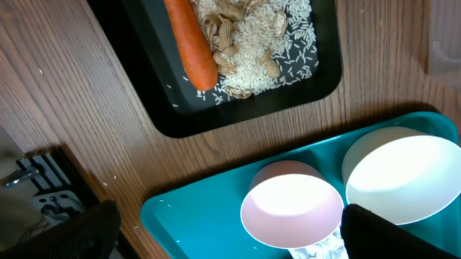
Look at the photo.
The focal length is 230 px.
**Question:** Which half of the picture would contain the part of the black tray near column 133, row 19, right or left, after a flip that keeps the left and right edges where they are?
**Answer:** left

**Question:** To move the black tray near column 133, row 19 farther from the middle of the picture, which way would it have to go, left or right?
**Answer:** left

